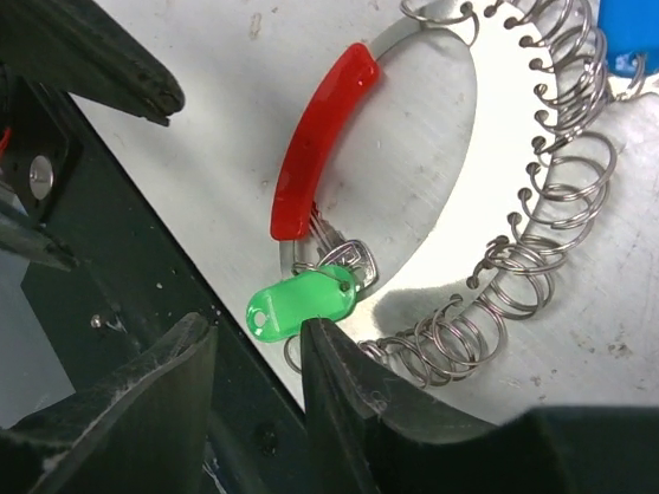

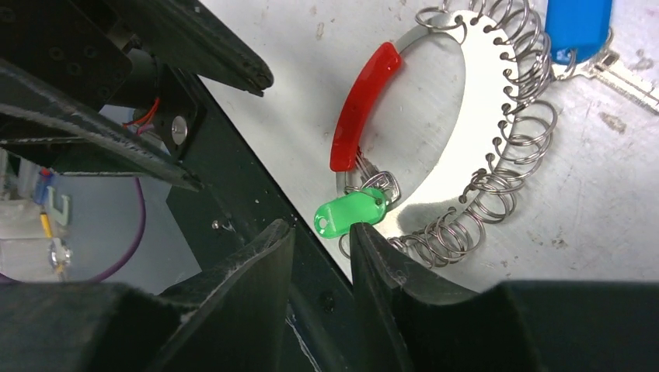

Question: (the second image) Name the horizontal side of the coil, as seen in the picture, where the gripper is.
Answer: left

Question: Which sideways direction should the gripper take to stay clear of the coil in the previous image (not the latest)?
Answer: left

